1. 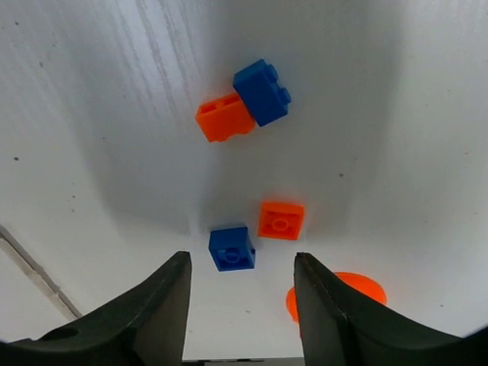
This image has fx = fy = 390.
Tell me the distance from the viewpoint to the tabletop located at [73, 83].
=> 121 millimeters.
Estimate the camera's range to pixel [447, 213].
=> 142 millimeters.
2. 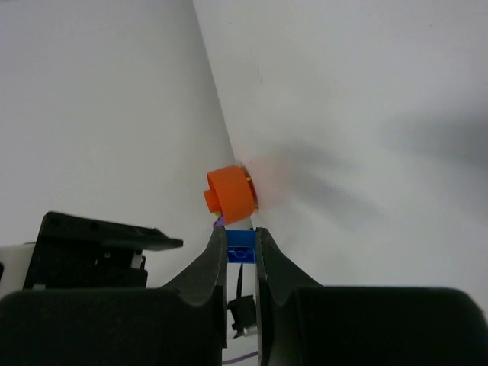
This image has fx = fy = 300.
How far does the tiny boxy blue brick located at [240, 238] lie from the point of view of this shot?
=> 132 millimeters.
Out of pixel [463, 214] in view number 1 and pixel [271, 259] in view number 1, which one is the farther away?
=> Pixel [271, 259] in view number 1.
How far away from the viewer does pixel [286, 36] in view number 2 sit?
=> 356 millimeters.
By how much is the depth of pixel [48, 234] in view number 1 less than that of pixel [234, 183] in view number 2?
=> 572 millimeters.
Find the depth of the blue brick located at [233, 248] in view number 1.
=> 154 millimeters.
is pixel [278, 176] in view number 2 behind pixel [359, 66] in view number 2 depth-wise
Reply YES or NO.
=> YES.
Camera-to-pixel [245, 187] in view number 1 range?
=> 142 millimeters.
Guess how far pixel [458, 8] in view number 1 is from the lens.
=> 99 millimeters.
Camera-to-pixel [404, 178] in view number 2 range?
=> 246 millimeters.
